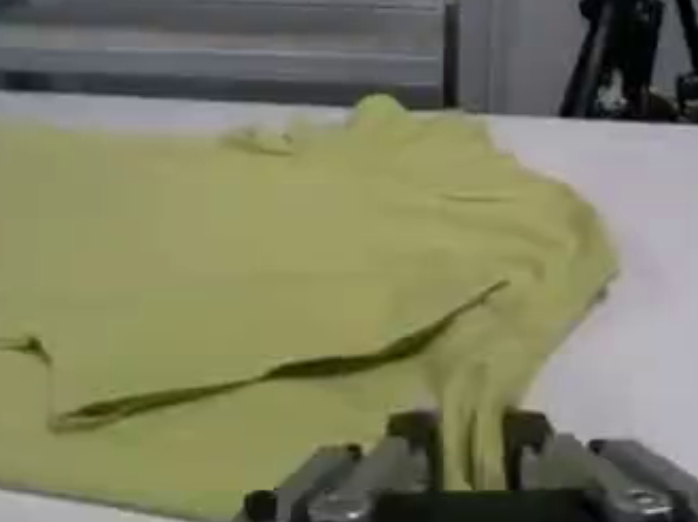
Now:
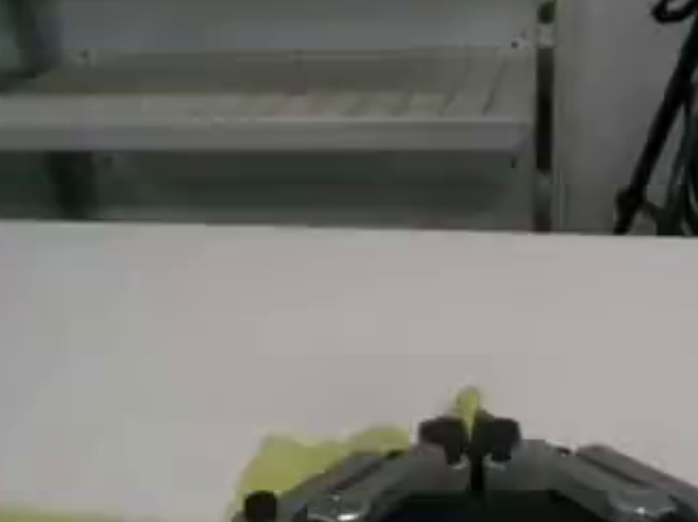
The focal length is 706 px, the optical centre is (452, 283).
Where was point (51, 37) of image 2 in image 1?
out of view
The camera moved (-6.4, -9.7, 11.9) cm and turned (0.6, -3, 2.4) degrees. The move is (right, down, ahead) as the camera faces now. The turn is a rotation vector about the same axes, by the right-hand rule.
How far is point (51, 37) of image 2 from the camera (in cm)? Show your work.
Match in image 1: out of view, so can't triangulate
Depth ~ 125.4 cm
